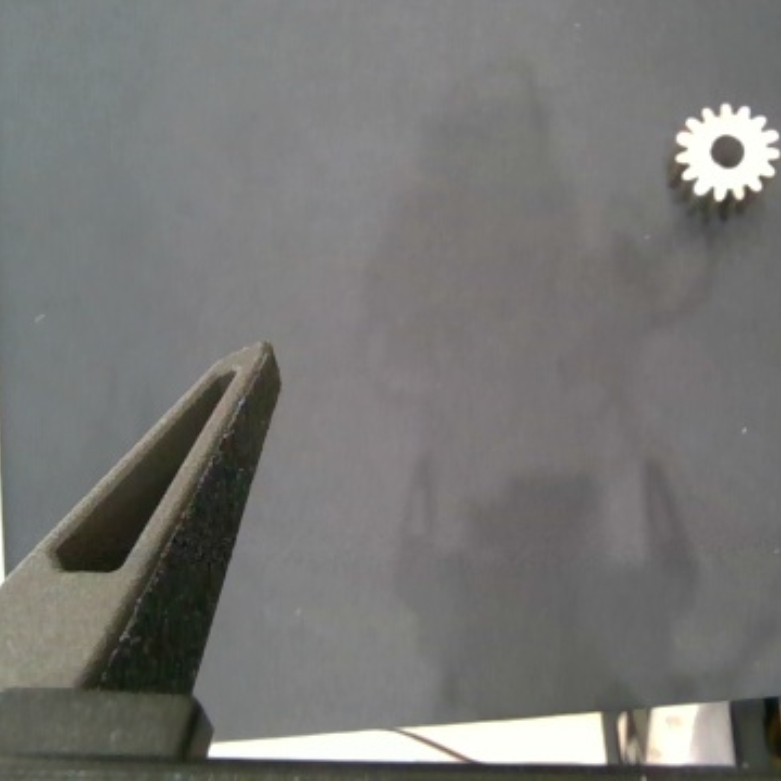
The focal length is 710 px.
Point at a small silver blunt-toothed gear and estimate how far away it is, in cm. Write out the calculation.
Location: (725, 155)
Edge pixels: (689, 196), (756, 117)
Apparent span = sqrt((756 - 689)^2 + (196 - 117)^2) = 104 px
True span: about 4.3 cm
Distance = focal length * true span / apparent span = 710 * 4.3 / 104 = 29.4 cm
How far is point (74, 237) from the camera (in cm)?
34.4
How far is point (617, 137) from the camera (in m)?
0.327
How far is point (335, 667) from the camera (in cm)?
31.9
